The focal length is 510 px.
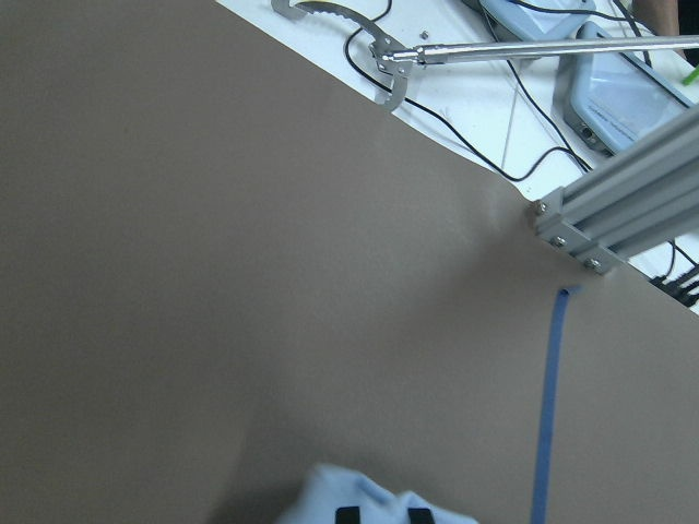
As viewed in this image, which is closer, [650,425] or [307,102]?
[307,102]

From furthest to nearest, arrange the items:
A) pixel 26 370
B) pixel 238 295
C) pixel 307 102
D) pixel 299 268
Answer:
pixel 307 102, pixel 299 268, pixel 238 295, pixel 26 370

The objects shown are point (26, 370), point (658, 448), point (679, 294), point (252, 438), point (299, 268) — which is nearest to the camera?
point (26, 370)

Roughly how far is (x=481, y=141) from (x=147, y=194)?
403 mm

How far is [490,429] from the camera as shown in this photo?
276 millimetres

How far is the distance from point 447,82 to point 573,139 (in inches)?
7.60

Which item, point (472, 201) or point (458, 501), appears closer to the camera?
point (458, 501)

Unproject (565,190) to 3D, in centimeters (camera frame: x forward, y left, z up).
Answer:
(34.3, -14.5, 5.0)

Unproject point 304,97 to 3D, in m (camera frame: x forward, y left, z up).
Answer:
(0.309, 0.028, 0.102)

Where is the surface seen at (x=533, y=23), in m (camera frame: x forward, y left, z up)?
(0.637, -0.231, 0.304)

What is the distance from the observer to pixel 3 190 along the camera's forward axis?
0.693 feet

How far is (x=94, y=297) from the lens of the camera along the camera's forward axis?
0.211 m

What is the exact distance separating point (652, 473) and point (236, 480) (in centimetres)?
26.7

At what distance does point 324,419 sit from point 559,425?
15.2 centimetres

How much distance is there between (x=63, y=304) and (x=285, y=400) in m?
0.101

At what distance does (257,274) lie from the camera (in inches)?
9.80

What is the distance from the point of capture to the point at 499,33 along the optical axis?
635 millimetres

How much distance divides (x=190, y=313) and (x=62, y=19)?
0.166m

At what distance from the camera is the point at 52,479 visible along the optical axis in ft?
0.594

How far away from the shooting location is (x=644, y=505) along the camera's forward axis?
307 millimetres

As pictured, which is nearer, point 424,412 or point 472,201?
point 424,412

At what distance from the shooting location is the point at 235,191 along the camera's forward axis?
262mm

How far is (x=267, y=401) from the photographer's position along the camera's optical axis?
0.227 m
